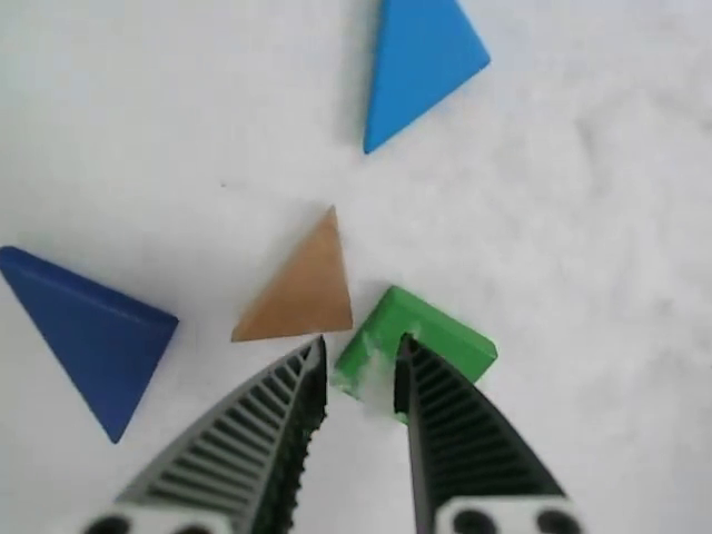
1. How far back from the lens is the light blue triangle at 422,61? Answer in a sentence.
From where the picture was taken, the light blue triangle at 422,61 is about 107 mm away.
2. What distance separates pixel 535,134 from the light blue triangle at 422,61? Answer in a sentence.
The estimated distance from the light blue triangle at 422,61 to pixel 535,134 is 35 mm.
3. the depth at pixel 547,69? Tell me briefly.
Measured from the camera, pixel 547,69 is 115 mm away.
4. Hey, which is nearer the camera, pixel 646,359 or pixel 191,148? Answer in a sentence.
From the camera's viewpoint, the closer of pixel 646,359 and pixel 191,148 is pixel 191,148.
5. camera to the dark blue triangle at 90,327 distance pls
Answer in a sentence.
Looking through the camera, the dark blue triangle at 90,327 is about 134 mm away.
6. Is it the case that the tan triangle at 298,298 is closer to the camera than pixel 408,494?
Yes.
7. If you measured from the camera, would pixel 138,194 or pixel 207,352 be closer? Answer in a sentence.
When pixel 138,194 and pixel 207,352 are compared by distance to the camera, the closer is pixel 138,194.
